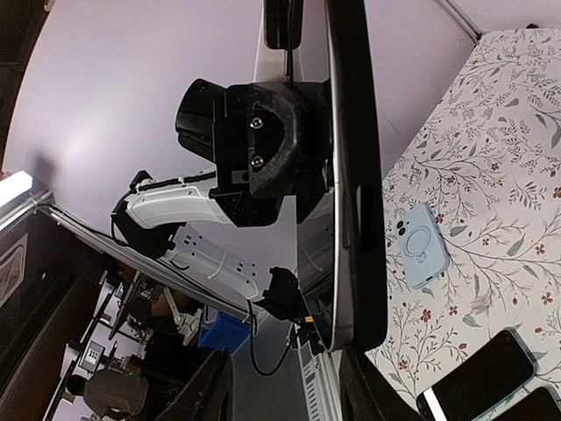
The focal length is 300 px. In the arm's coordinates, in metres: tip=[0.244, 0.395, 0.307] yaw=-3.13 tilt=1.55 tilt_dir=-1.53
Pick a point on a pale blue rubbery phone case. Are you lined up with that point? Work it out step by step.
Pale blue rubbery phone case: pixel (425, 259)
Spot straight below the gripper: (531, 414)
Gap right in the picture ≈ -0.016 m
Gap up in the picture ≈ 0.278 m
Picture right, in the arm's axes = (cos(yaw), sin(yaw)) = (cos(-3.13), sin(-3.13)) = (-1.000, -0.012)
Picture up, in the arm's axes = (-sin(yaw), cos(yaw)) = (0.012, -1.000)
Move = gap right × picture right + gap up × picture up = -0.016 × (-1.000, -0.012) + 0.278 × (0.012, -1.000) = (0.019, -0.278) m
Target = tip + move = (0.244, 0.395) + (0.019, -0.278) = (0.263, 0.117) m
Length of the move = √(0.019² + (-0.278)²) = 0.279 m
Lined up (within 0.02 m)? 0.279 ≥ 0.02, so no
